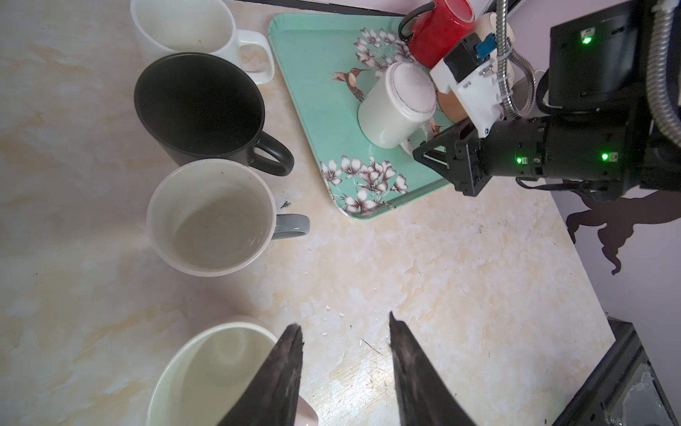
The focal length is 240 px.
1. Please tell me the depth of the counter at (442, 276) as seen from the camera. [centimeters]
Looks like 35.6 cm.
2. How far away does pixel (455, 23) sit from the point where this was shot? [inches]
Around 15.3 in.
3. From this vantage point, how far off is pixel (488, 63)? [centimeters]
About 24.3 cm from the camera.
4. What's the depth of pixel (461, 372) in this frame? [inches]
Somewhere near 12.9 in.
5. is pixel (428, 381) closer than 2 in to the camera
no
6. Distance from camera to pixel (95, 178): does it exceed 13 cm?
yes
